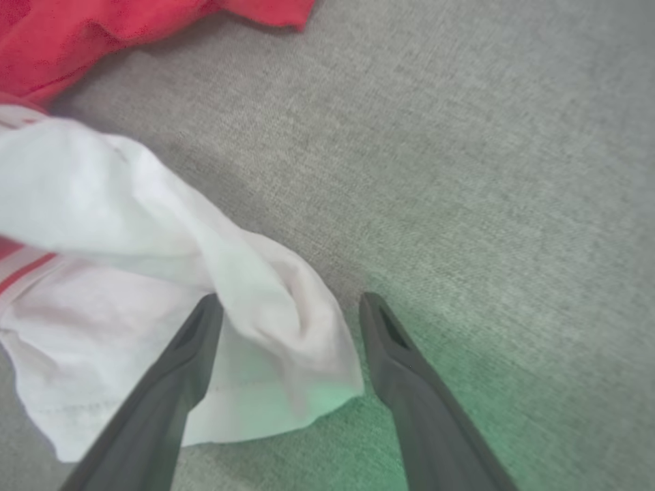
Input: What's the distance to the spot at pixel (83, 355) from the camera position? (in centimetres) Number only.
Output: 9.8
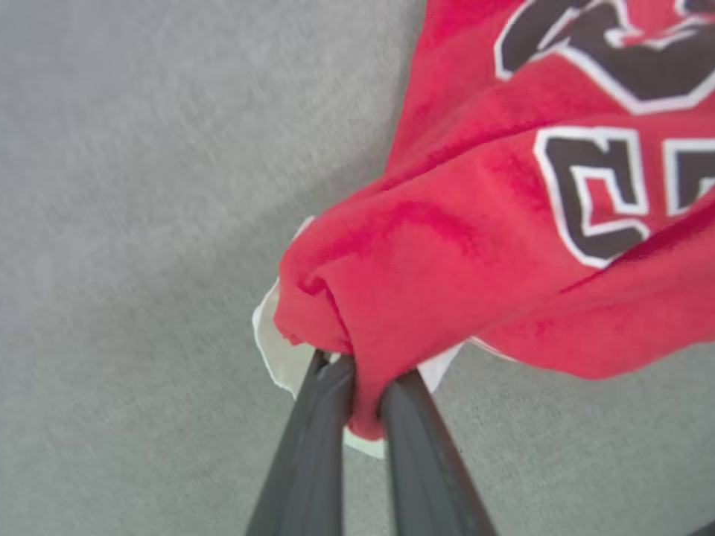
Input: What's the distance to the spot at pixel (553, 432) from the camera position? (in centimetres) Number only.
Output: 18.0
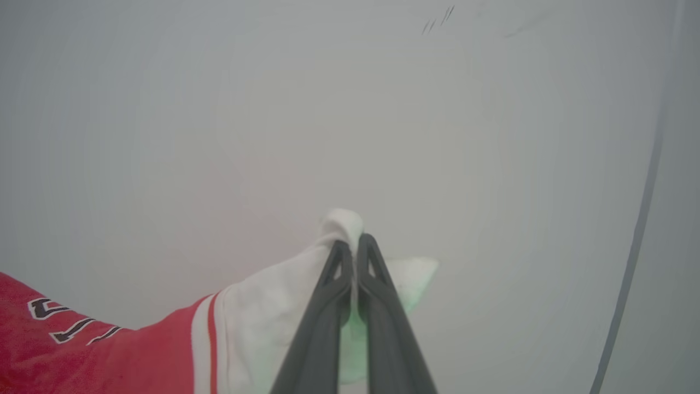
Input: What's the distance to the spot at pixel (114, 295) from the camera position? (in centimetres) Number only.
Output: 41.0
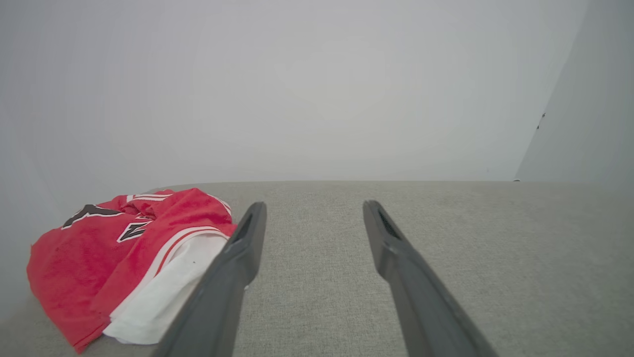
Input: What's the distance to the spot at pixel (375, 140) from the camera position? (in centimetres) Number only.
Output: 63.5
